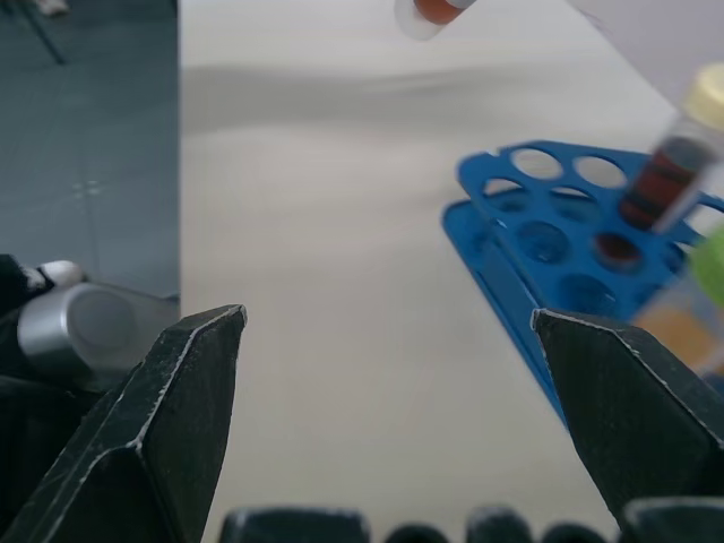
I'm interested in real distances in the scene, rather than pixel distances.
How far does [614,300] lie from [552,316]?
5.70 inches

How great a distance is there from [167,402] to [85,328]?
35.1 cm

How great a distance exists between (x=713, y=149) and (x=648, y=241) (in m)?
0.059

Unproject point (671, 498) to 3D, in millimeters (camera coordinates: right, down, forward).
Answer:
(45, 32, 62)

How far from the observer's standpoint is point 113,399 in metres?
0.061

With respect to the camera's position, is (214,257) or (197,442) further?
(214,257)

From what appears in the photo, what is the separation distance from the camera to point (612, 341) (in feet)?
0.241

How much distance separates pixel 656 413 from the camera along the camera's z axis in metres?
0.064

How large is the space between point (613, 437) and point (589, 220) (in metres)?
0.198

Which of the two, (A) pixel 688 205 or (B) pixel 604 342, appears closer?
(B) pixel 604 342

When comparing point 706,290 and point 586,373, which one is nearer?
point 586,373

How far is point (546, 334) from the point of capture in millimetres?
96

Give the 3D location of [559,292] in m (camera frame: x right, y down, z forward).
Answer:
(0.099, 0.010, 0.216)

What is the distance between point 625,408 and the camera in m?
0.071

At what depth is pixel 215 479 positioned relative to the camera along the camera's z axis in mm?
77

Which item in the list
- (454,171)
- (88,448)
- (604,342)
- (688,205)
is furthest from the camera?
(454,171)

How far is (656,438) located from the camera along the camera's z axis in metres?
0.064

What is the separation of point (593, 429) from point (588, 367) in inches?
0.43

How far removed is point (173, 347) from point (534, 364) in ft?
0.656

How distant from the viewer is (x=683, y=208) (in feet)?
0.718

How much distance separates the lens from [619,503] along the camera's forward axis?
7.2 cm

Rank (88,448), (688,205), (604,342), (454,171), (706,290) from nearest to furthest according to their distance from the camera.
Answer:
(88,448) → (604,342) → (706,290) → (688,205) → (454,171)

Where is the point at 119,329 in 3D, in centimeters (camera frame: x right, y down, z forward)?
(-20.2, 5.0, 37.9)
